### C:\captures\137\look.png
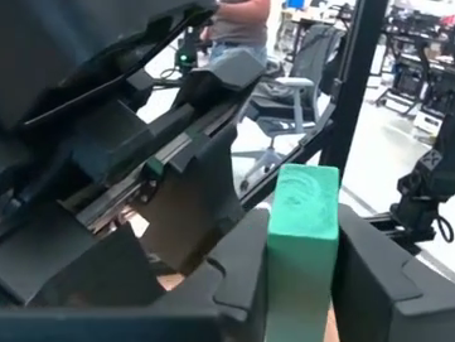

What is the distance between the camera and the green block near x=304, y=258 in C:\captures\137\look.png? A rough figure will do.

3 in

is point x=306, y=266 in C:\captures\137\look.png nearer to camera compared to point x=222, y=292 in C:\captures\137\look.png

no

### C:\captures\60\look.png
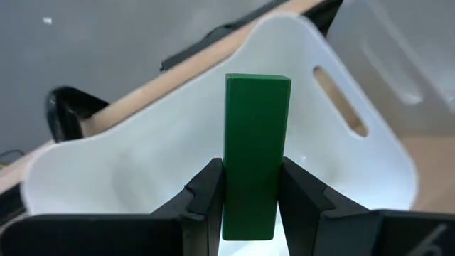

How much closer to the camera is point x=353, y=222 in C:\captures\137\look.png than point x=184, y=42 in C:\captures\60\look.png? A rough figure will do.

40 in

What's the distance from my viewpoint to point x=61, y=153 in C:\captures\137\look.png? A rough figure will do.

6 in

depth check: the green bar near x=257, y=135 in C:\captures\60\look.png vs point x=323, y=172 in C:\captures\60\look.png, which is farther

point x=323, y=172 in C:\captures\60\look.png

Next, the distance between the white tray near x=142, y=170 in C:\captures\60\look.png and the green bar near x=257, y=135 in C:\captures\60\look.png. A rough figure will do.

6 in

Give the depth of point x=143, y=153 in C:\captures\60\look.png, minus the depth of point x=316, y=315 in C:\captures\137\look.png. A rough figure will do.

4 in

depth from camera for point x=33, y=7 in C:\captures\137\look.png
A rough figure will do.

4 in

